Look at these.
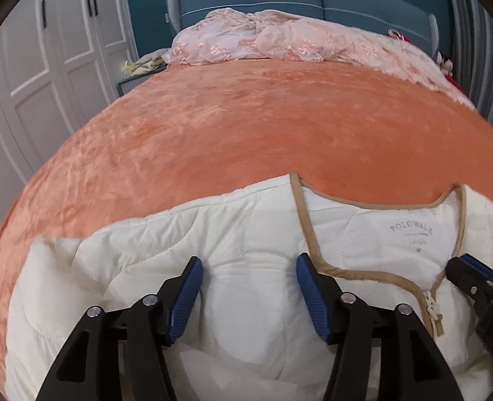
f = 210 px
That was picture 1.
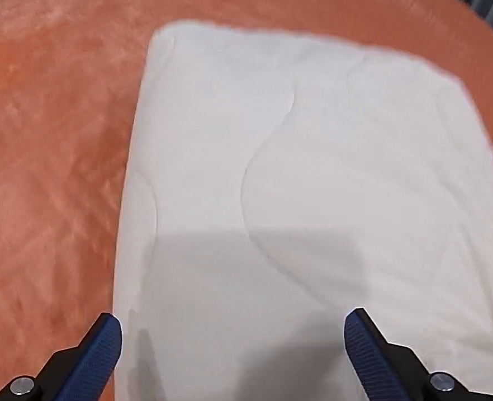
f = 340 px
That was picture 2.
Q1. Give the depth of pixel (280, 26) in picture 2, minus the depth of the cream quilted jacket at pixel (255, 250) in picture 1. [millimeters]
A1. 389 mm

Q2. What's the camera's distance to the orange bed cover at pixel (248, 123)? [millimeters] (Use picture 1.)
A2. 246 mm

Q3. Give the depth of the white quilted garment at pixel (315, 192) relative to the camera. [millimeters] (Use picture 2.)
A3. 154 mm

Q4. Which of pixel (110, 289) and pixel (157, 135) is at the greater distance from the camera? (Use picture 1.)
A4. pixel (157, 135)

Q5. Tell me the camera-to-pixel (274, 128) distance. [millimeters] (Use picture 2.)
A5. 173 mm

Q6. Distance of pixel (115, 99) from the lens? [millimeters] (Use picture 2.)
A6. 339 mm

